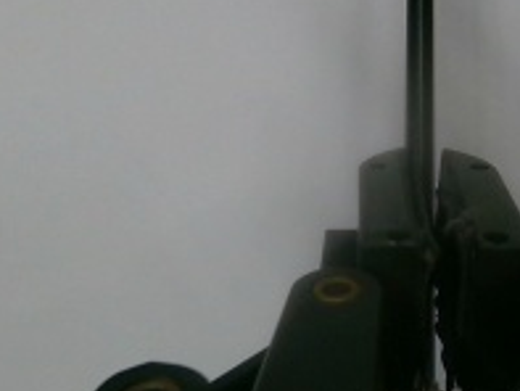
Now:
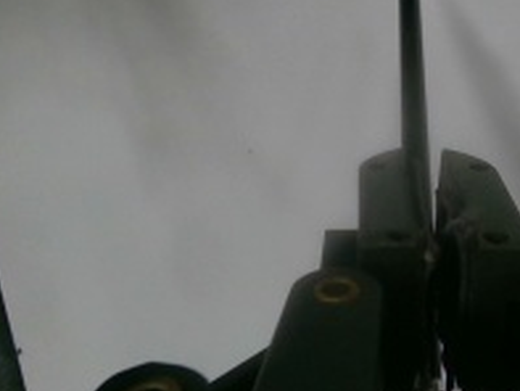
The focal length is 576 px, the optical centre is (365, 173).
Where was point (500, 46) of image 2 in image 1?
[248, 97]
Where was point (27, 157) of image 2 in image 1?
out of view
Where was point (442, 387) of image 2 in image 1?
on the gripper
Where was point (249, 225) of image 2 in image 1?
out of view
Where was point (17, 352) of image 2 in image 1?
out of view
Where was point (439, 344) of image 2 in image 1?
on the gripper
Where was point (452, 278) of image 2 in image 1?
on the gripper
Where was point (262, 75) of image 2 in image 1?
out of view
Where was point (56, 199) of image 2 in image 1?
out of view
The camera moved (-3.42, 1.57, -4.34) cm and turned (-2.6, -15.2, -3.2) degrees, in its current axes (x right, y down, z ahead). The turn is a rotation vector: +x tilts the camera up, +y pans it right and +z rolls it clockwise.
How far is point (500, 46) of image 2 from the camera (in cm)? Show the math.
Same point in image 1: (248, 97)
Lens distortion: small
With the camera's turn undone = (248, 97) rotated by (2.6, 15.2, 3.2) degrees = (407, 70)
Parallax in x = 407 − 500 = -93 px
Pixels from centre = 407 − 365 = 42 px
Depth = (focal length × move right − pixels from centre × move ahead) ÷ parallax = (576 × (-3.42) − 42 × (-4.34)) ÷ (-93) = (-1969.92 − (-182.28)) ÷ (-93) = -1787.64 ÷ (-93) = 19.2 cm
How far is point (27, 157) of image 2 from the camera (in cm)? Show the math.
Same point in image 1: out of view, so can't triangulate
Depth ≈ 24.1 cm
